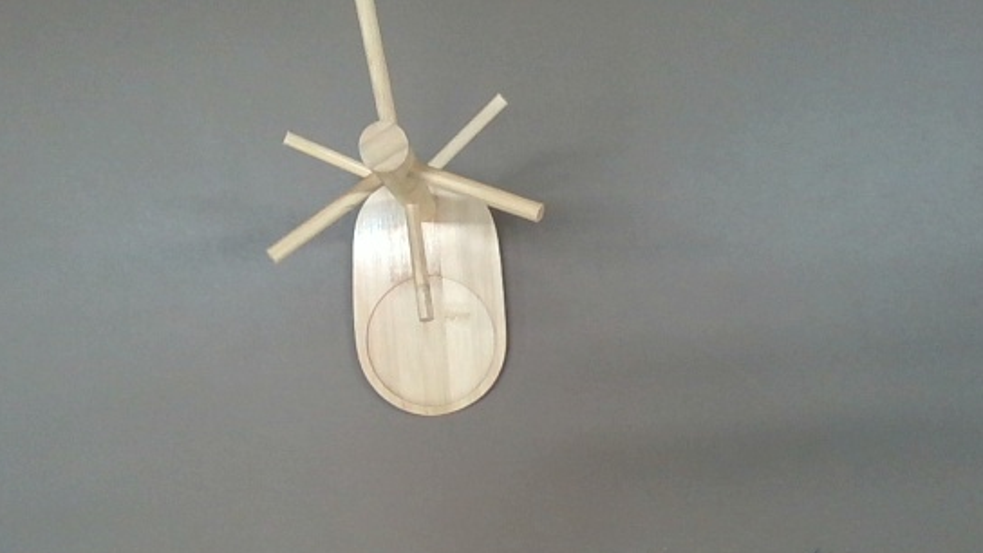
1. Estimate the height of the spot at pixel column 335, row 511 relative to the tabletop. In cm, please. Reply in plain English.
Relative to the tabletop, the height of the spot at pixel column 335, row 511 is 0.0 cm.
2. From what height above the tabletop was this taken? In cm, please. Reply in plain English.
The camera is 64.6 cm above the tabletop.
